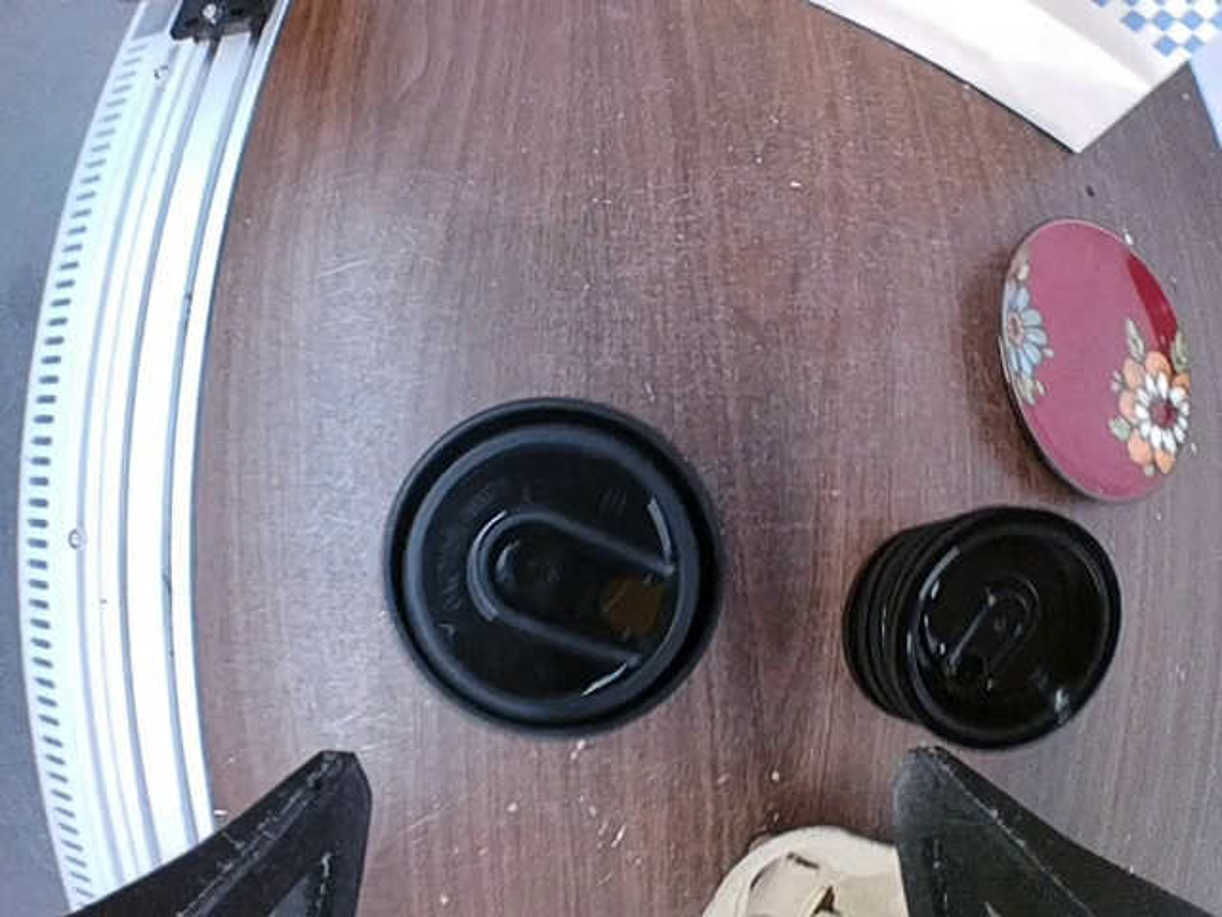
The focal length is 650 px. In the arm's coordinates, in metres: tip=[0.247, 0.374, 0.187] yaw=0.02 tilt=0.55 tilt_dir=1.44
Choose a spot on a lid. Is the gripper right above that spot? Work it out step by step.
Lid: pixel (554, 553)
Where the gripper would land: (609, 710)
Error right in the image ~ -0.012 m
Error up in the image ~ 0.039 m
Image right, in the arm's axes = (cos(yaw), sin(yaw)) = (cos(0.02), sin(0.02)) = (1.000, 0.020)
Image up, in the arm's axes = (-sin(yaw), cos(yaw)) = (-0.020, 1.000)
Move = error right * image right + error up * image up = -0.012 * (1.000, 0.020) + 0.039 * (-0.020, 1.000) = (-0.013, 0.039) m
New position = tip + move = (0.247, 0.374) + (-0.013, 0.039) = (0.234, 0.413) m
Distance to move = sqrt((-0.013)**2 + 0.039**2) = 0.041 m
Lined up (within 0.02 m)? 0.041 >= 0.02, so no
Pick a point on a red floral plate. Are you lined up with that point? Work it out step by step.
Red floral plate: pixel (1093, 339)
Where the gripper would land: (609, 710)
Error right in the image ~ 0.277 m
Error up in the image ~ 0.137 m
Image right, in the arm's axes = (cos(yaw), sin(yaw)) = (cos(0.02), sin(0.02)) = (1.000, 0.020)
Image up, in the arm's axes = (-sin(yaw), cos(yaw)) = (-0.020, 1.000)
Move = error right * image right + error up * image up = 0.277 * (1.000, 0.020) + 0.137 * (-0.020, 1.000) = (0.274, 0.143) m
New position = tip + move = (0.247, 0.374) + (0.274, 0.143) = (0.521, 0.517) m
Distance to move = sqrt(0.274**2 + 0.143**2) = 0.309 m
Lined up (within 0.02 m)? 0.309 >= 0.02, so no
